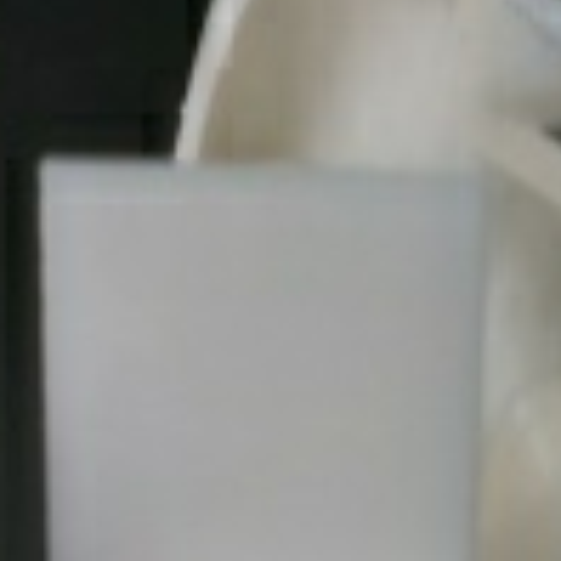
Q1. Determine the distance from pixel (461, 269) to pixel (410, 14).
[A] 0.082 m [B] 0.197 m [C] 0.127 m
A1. A

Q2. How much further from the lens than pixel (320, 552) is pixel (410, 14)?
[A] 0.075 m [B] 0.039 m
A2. A

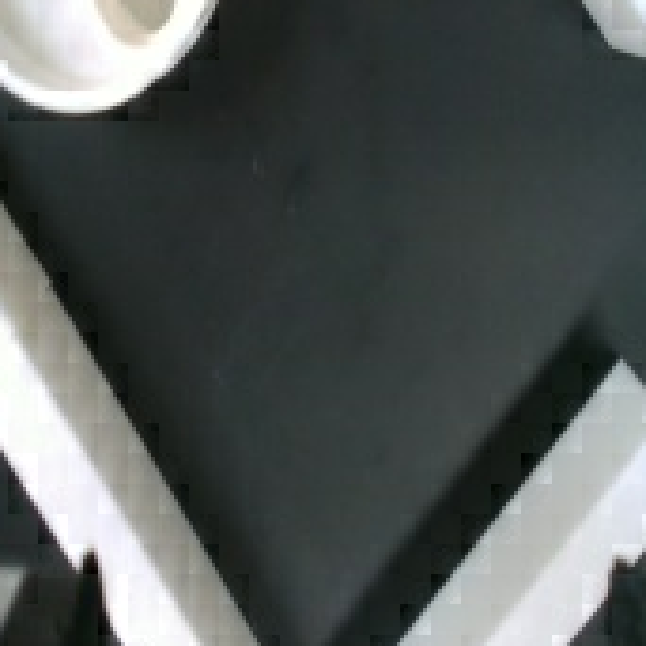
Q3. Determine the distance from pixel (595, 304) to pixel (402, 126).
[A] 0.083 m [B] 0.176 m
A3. A

